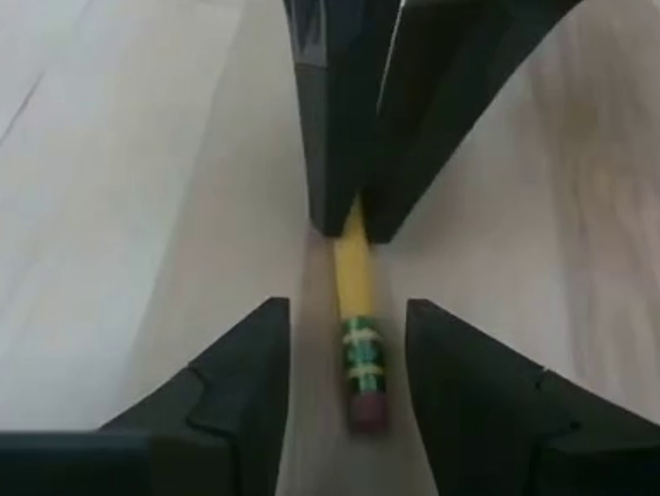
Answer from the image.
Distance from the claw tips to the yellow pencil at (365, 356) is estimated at 0.3 inches.
